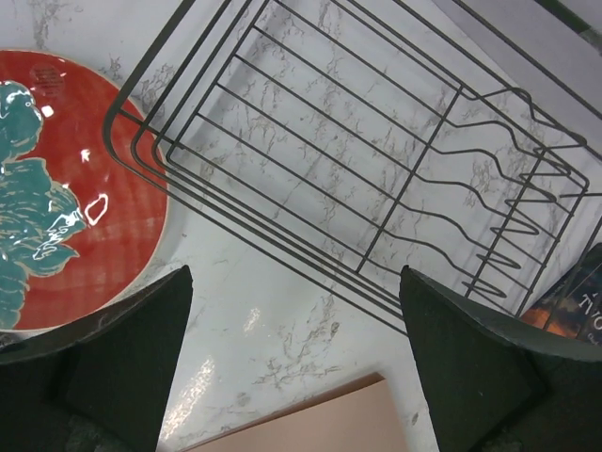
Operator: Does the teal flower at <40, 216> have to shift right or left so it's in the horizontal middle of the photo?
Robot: right
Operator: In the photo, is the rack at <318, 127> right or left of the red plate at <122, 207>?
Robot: right
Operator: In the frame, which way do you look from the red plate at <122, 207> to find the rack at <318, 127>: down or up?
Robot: up
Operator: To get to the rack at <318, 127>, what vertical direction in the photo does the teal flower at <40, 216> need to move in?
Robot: up
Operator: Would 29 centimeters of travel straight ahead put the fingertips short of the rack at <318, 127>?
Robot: No.
